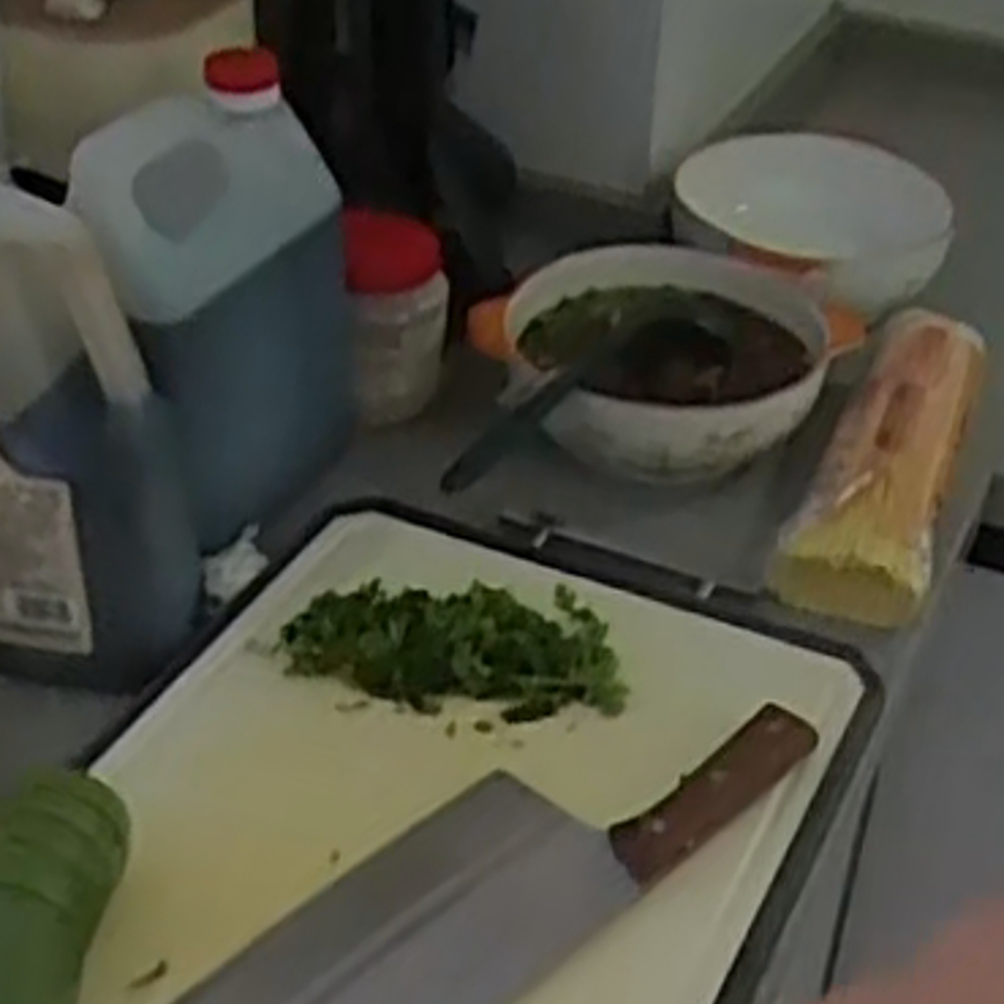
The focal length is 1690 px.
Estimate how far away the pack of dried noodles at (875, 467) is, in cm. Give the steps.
Edge pixels: (938, 312), (835, 619)
True span ≈ 17.9 cm
Span in pixels = √((938 − 835)² + (619 − 312)²) = 324 px
Depth = focal length × true span ÷ span in pixels = 1690 × 17.9 ÷ 324 = 93.4 cm
